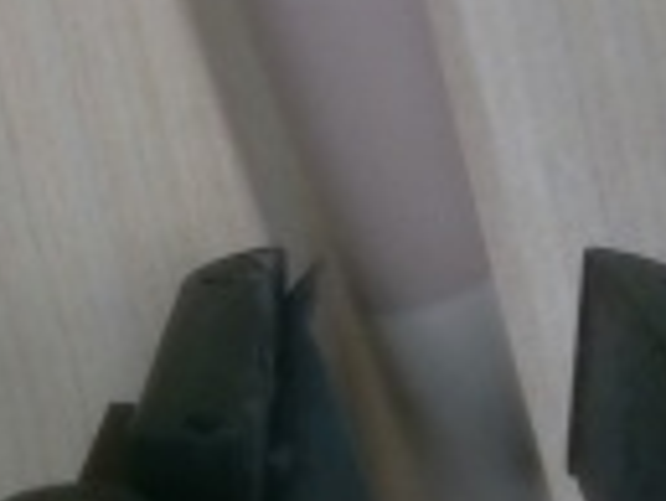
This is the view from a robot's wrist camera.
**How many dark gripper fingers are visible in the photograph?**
Two fingers.

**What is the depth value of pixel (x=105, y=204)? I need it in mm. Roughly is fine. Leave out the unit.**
127

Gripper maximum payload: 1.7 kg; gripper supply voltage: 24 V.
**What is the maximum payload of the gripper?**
The maximum payload of the gripper is 1.7 kg.

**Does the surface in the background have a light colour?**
Yes, the background surface is light in colour.

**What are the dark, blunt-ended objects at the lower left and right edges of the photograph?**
They are the fingers of a gripper.

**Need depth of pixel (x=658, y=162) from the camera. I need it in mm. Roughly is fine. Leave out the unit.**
136

